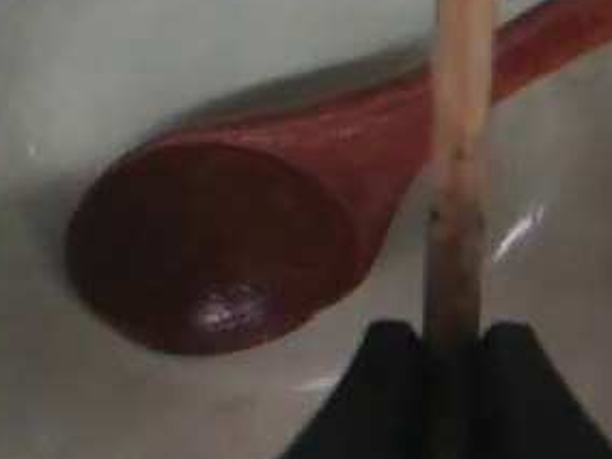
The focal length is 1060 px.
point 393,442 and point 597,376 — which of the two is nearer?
point 393,442

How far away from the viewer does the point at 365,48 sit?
0.527ft

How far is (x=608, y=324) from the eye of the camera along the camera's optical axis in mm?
157

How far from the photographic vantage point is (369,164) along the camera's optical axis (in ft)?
0.48

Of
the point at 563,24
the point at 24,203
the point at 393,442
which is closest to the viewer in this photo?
the point at 393,442

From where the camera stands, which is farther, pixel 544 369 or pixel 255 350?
pixel 255 350

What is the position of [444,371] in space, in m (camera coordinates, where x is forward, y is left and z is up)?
(0.105, -0.014, -0.014)

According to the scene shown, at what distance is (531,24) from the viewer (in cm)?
11.9

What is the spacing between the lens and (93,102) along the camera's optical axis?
0.534 ft

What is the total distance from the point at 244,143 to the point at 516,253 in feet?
0.17

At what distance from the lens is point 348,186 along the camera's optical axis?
148 mm

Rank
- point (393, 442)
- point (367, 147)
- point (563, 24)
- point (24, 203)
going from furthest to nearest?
1. point (24, 203)
2. point (367, 147)
3. point (563, 24)
4. point (393, 442)

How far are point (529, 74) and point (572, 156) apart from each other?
43mm

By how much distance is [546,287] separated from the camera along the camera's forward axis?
169 mm

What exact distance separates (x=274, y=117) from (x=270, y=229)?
1.6 cm

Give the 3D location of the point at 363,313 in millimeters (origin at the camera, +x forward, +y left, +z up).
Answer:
(180, -10, -14)

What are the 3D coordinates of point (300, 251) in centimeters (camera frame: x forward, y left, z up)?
(15.6, 0.1, -0.3)

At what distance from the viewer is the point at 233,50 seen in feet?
0.53

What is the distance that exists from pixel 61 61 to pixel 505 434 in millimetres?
96

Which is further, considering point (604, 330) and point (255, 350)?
point (255, 350)

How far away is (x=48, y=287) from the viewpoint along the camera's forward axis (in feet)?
0.56

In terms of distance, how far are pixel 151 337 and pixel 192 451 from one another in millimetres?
20

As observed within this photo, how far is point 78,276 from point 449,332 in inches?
2.97
